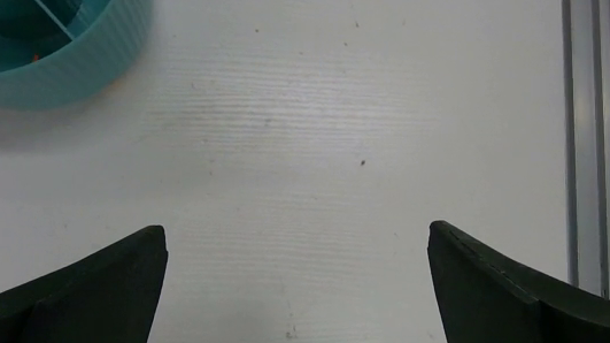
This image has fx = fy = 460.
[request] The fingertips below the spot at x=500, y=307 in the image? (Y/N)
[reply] N.
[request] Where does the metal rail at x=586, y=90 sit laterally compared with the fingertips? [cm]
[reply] 23.8 to the right
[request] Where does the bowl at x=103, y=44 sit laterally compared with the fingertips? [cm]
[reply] 10.0 to the left
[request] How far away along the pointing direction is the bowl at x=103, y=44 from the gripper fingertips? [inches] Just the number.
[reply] 4.6
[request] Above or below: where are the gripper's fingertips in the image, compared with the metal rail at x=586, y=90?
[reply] Below.
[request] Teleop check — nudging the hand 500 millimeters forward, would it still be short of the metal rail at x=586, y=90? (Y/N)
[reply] N.
